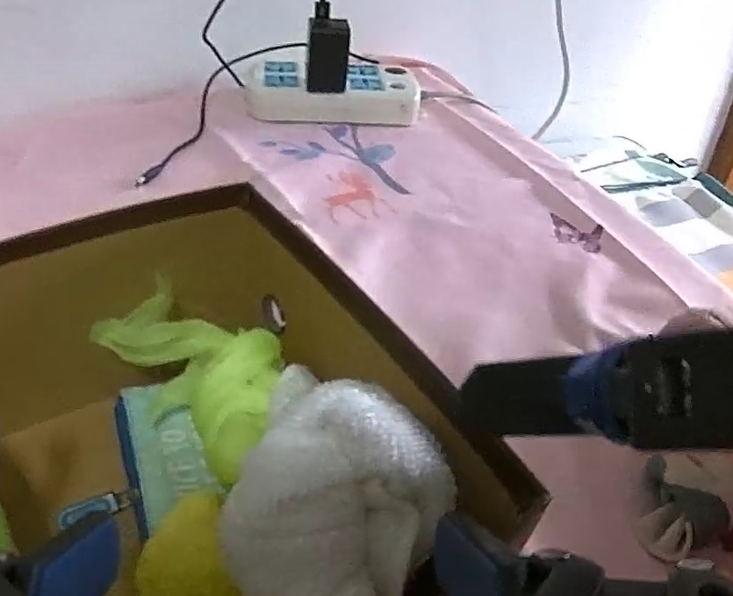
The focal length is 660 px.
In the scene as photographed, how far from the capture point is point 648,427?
0.097 m

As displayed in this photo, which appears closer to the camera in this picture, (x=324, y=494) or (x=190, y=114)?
(x=324, y=494)

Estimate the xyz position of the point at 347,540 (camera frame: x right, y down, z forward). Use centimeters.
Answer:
(-0.5, 7.2, 18.6)

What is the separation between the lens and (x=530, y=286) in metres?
0.446

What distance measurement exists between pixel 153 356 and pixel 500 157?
16.58 inches

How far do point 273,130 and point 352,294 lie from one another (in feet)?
1.256

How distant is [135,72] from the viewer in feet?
1.938

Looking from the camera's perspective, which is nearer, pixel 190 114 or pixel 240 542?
pixel 240 542

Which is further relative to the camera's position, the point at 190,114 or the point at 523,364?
the point at 190,114

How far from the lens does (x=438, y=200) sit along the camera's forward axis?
1.709ft

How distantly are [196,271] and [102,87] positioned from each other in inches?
15.00

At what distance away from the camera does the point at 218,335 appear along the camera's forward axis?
0.895 ft

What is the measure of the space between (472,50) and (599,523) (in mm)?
677

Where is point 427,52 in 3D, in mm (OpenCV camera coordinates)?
(81, -309, 779)

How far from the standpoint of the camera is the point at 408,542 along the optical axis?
190 millimetres

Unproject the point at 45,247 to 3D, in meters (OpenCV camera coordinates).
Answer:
(-0.135, -0.024, 0.253)

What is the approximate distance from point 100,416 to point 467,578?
247 millimetres

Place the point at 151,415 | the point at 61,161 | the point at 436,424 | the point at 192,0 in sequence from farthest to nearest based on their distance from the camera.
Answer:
the point at 192,0 → the point at 61,161 → the point at 151,415 → the point at 436,424

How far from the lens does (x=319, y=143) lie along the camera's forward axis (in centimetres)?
57.7

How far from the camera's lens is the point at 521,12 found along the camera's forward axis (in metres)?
0.819

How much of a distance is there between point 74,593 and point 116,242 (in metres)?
0.197

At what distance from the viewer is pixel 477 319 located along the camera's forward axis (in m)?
0.410

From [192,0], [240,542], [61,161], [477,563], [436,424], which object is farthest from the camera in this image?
[192,0]
